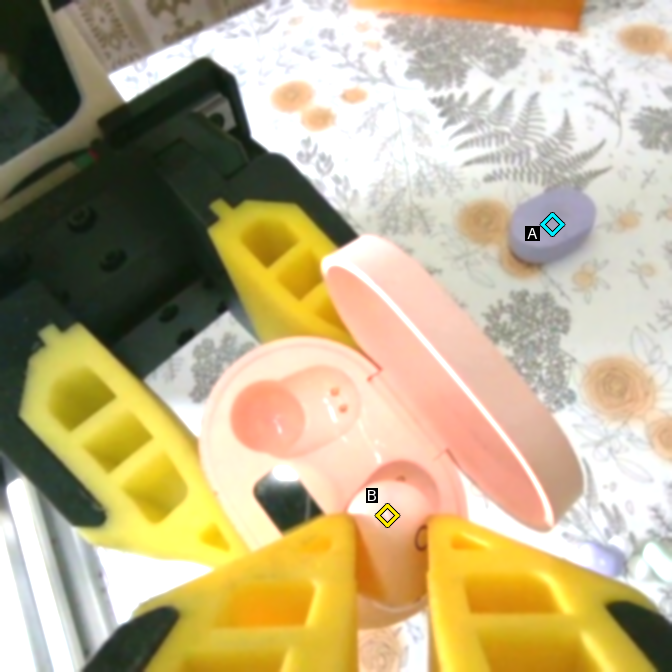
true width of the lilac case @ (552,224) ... 6 cm
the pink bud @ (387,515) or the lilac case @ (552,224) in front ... The pink bud
